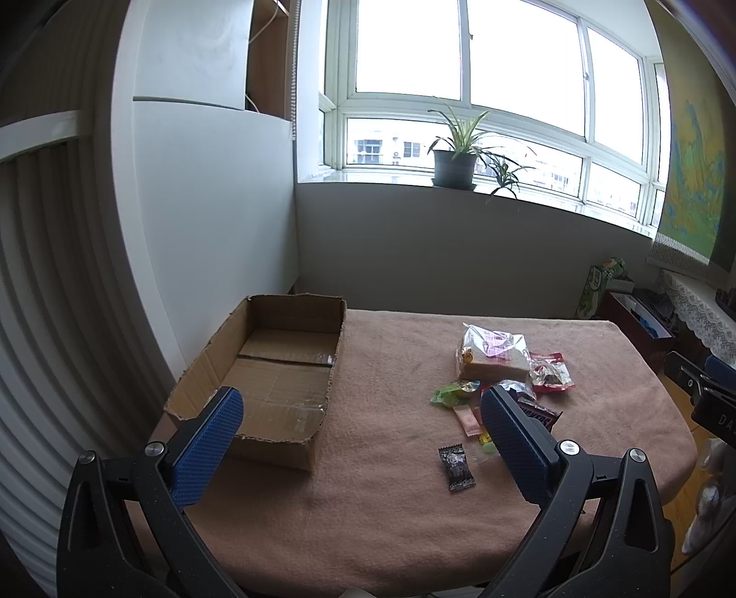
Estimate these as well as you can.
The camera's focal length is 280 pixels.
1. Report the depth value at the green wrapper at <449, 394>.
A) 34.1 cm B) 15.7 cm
A
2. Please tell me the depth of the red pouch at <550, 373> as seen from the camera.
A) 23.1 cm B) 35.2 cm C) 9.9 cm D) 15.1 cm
B
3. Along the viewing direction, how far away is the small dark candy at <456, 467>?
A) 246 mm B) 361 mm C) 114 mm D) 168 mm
A
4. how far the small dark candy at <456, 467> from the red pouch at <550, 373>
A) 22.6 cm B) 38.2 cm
A
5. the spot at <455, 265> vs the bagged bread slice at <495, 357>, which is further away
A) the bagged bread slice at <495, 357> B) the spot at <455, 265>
B
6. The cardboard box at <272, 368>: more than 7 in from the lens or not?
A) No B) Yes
B
